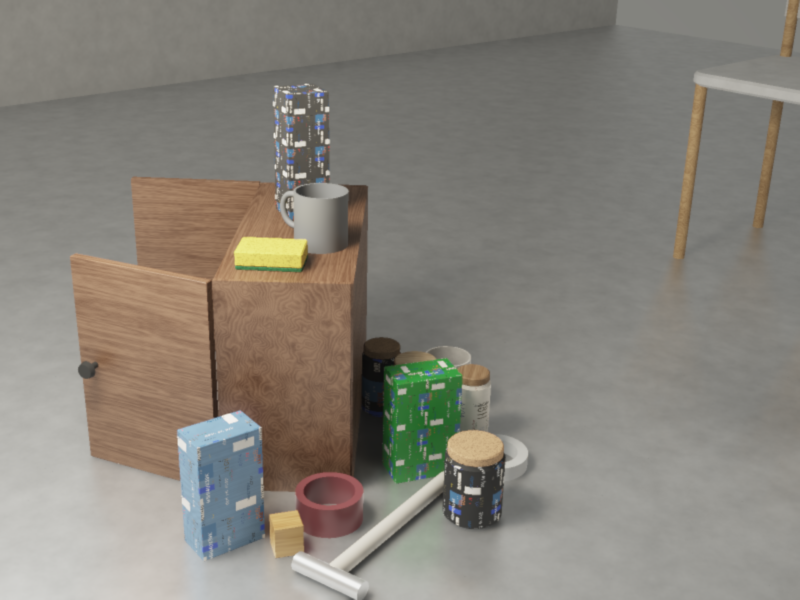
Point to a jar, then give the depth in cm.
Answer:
(373, 372), 180.2 cm

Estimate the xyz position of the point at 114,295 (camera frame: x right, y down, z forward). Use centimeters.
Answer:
(-42.2, -0.7, 155.1)

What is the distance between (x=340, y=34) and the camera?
16.378 feet

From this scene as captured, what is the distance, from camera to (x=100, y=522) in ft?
5.02

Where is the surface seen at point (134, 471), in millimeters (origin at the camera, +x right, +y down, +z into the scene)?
(-419, 271, 1658)

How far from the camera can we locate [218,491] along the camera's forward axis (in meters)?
1.43

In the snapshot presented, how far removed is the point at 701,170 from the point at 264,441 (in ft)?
7.34

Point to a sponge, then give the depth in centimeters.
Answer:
(271,254), 150.9 centimeters

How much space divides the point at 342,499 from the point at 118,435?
1.225 ft

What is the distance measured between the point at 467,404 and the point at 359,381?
19.1 cm

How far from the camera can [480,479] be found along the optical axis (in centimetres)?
149.7

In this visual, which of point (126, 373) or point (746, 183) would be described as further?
point (746, 183)

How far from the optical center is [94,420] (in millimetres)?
1661

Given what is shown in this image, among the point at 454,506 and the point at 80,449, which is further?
the point at 80,449

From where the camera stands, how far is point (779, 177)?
3325mm

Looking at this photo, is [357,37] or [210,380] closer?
[210,380]

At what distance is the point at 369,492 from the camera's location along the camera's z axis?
161.9 centimetres

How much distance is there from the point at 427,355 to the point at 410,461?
8.34 inches

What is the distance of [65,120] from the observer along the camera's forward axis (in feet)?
12.49
